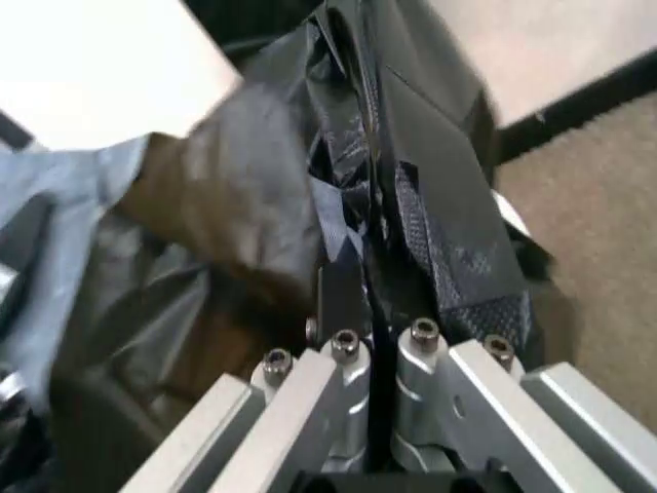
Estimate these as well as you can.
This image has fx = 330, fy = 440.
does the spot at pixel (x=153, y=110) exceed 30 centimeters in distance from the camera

yes

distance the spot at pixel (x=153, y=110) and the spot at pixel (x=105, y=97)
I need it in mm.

about 82 millimeters

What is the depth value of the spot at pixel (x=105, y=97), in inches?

about 22.5 inches

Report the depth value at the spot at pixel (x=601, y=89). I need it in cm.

about 47.0 centimeters

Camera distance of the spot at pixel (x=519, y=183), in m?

about 0.521 meters

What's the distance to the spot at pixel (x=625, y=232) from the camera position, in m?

about 0.409 meters

